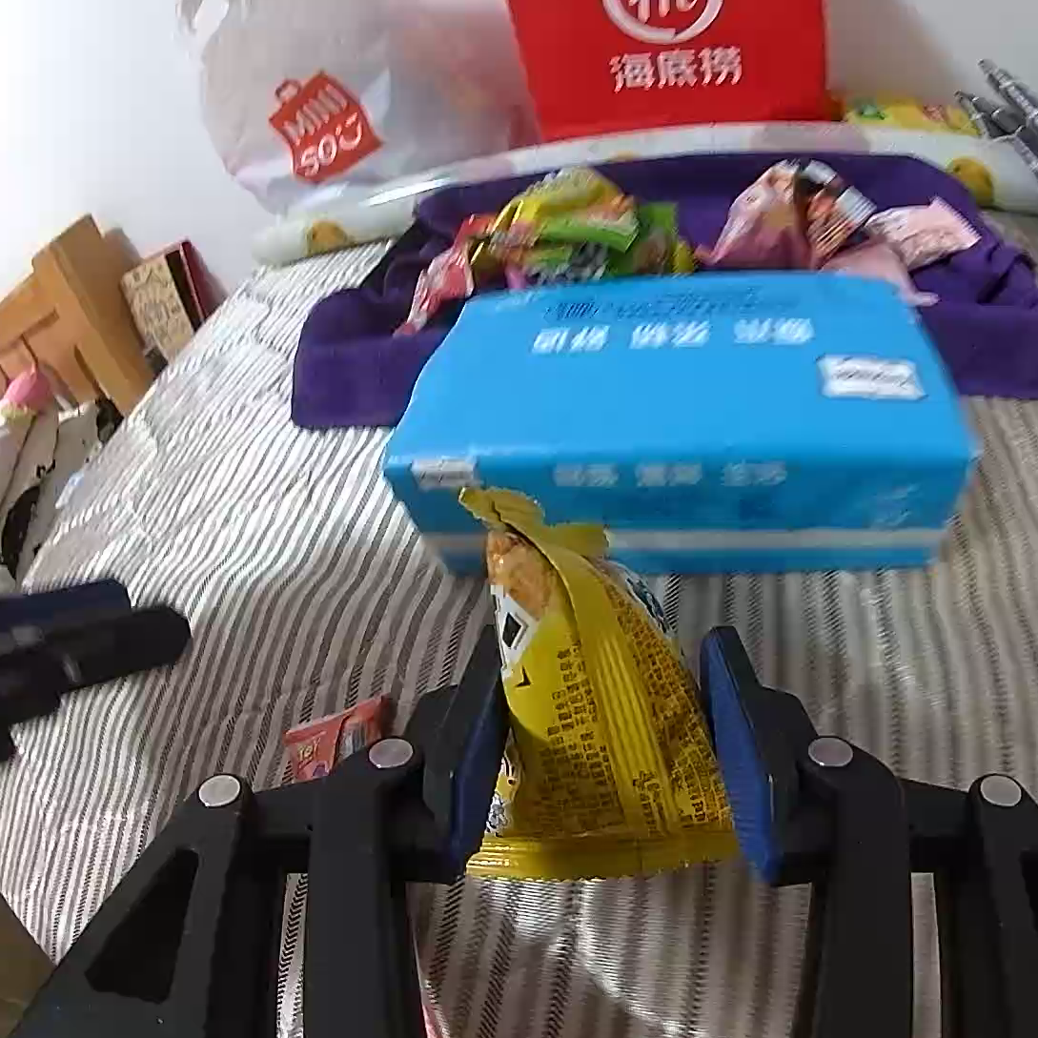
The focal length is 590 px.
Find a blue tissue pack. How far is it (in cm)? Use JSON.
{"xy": [731, 421], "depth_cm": 13.7}
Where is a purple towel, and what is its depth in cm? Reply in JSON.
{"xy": [1007, 339], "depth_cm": 18.7}
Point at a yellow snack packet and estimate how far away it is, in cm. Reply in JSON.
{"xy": [609, 783], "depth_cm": 9.2}
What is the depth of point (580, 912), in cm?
11.6
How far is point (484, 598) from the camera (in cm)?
18.2
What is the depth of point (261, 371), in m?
0.323
